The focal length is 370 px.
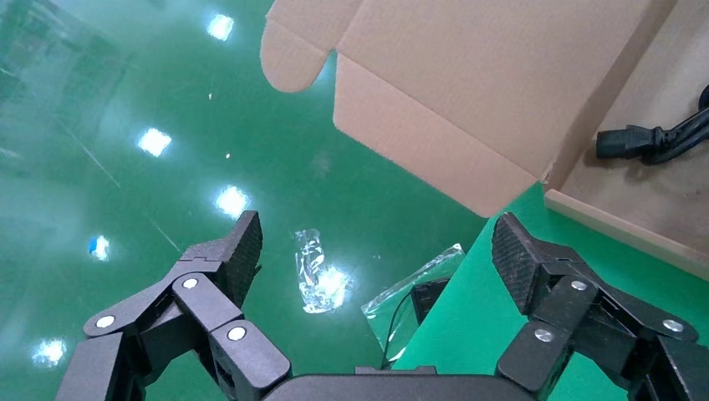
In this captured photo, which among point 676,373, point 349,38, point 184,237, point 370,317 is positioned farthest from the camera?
point 184,237

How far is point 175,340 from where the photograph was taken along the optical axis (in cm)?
10.1

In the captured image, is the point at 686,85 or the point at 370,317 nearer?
the point at 686,85

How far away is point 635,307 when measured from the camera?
9.8cm

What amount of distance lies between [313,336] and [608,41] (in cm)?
36.5

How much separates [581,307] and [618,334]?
15 millimetres

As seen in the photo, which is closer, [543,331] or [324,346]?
[543,331]

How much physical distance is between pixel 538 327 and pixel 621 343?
3.0 cm

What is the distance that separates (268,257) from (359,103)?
0.270 meters

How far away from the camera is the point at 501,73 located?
9.48 inches

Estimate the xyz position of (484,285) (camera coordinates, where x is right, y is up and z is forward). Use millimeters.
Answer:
(109, -68, 307)

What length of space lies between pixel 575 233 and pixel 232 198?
0.409 m

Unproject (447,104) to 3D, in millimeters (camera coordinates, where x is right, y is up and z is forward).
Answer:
(61, 67, 242)

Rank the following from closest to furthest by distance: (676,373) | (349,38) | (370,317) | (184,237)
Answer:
(676,373), (349,38), (370,317), (184,237)

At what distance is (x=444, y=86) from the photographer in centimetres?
24.0

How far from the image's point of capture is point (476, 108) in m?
0.243

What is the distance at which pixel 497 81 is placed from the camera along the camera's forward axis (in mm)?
241

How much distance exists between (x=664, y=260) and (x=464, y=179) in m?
0.154

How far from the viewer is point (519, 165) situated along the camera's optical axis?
251 mm

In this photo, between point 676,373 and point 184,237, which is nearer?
point 676,373

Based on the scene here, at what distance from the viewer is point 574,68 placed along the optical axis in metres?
0.243

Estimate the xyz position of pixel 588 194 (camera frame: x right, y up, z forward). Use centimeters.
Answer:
(18.4, 0.9, 28.6)

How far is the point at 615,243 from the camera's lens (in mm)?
273
